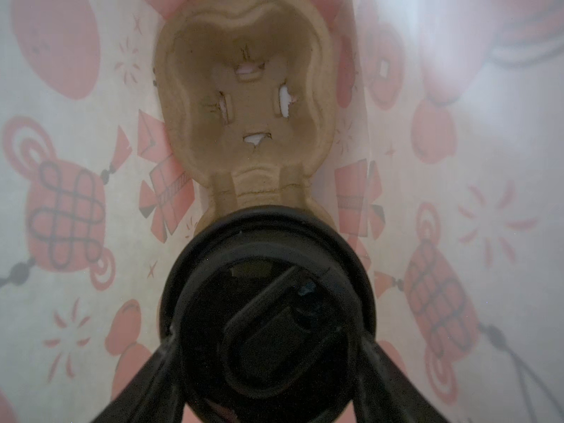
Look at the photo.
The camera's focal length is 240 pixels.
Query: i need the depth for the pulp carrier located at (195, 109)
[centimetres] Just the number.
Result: 14.8
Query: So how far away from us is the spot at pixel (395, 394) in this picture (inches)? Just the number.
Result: 2.5
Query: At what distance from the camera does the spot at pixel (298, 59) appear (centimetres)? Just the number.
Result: 14.1
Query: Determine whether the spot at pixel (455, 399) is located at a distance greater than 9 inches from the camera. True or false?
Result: False
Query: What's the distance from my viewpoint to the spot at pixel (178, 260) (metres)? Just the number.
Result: 0.089
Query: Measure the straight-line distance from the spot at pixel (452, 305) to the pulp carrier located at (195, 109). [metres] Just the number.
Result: 0.159
